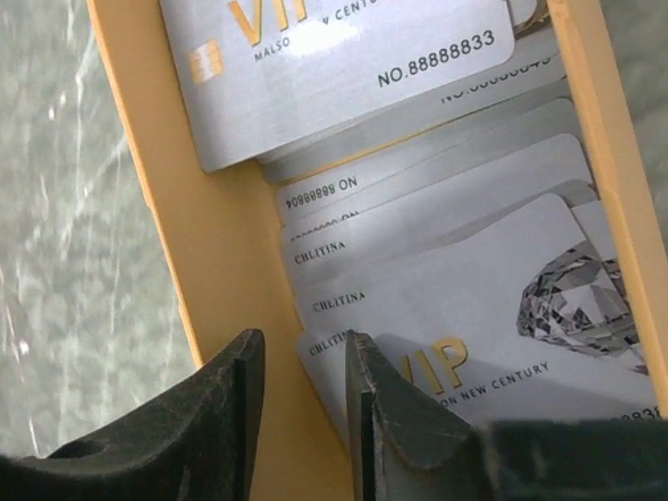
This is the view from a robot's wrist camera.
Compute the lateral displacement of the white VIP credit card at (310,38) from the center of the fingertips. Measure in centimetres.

About 0.2 cm right.

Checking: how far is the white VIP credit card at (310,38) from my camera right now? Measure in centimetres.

Roughly 13.2 cm.

